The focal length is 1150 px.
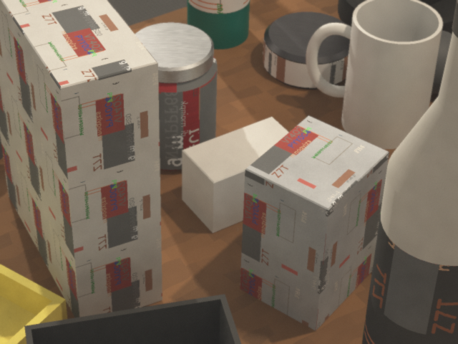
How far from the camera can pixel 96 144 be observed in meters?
0.72

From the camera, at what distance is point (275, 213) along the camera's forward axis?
0.78 m

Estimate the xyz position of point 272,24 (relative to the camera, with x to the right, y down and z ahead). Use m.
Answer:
(0.040, -0.137, 1.066)

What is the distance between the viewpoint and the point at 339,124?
3.306ft

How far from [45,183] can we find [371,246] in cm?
24.1

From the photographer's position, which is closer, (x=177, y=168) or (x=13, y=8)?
(x=13, y=8)

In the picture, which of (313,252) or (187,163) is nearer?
(313,252)

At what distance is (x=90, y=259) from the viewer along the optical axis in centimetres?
77.8

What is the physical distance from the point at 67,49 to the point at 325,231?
0.671 ft

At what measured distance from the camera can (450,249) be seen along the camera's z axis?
25.59 inches

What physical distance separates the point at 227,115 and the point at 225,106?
0.01 m

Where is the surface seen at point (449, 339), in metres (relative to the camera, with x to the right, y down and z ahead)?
(0.134, 0.101, 0.698)

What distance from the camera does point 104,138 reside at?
0.72m

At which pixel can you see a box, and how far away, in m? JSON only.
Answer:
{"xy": [311, 220], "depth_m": 0.760}

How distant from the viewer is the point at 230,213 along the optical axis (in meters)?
0.89

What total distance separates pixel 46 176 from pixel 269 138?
0.20 metres

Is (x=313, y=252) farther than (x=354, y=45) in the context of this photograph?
No

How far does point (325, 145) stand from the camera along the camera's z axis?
79.6cm
